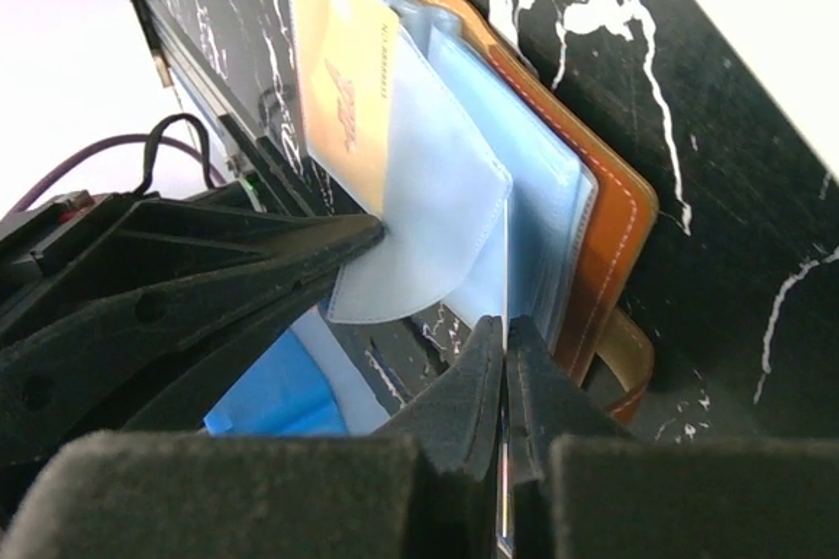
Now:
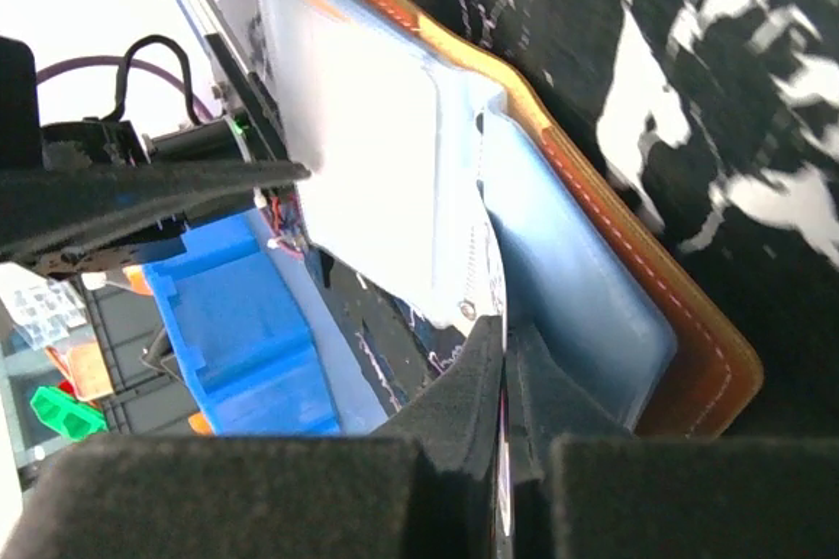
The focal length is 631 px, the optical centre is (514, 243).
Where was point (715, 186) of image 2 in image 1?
[558, 24]
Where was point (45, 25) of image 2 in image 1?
[79, 137]
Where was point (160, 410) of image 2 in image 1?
hidden
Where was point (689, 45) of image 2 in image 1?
out of view
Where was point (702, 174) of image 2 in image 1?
[550, 20]
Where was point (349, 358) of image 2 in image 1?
[365, 396]
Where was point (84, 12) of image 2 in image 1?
[113, 123]
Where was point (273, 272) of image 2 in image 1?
[291, 341]
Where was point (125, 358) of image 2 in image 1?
hidden
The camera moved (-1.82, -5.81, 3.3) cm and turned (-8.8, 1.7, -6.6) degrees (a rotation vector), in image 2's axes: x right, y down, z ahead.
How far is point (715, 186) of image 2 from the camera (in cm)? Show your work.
Match in image 1: (558, 24)
Lens distortion: small
Without the rotation = (558, 24) rotated by (8.8, -1.7, 6.6) degrees = (574, -85)
Parallax in y = -85 - 186 = -271 px
Pixels from centre = -85 - 243 = -328 px
Depth = (focal length * move down - pixels from centre * move ahead) / parallax = (631 * (-5.81) - (-328) * 3.3) / (-271) = (-3666.11 - (-1082.4)) / (-271) = -2583.71 / (-271) = 9.5 cm
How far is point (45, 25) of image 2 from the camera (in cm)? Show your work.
Match in image 1: (79, 137)
Lens distortion: small
Without the rotation = (79, 137) rotated by (8.8, -1.7, 6.6) degrees = (52, -24)
Parallax in y = -24 - 25 = -49 px
Pixels from centre = -24 - 243 = -267 px
Depth = (focal length * move down - pixels from centre * move ahead) / parallax = (631 * (-5.81) - (-267) * 3.3) / (-49) = (-3666.11 - (-881.1)) / (-49) = -2785.01 / (-49) = 56.8 cm
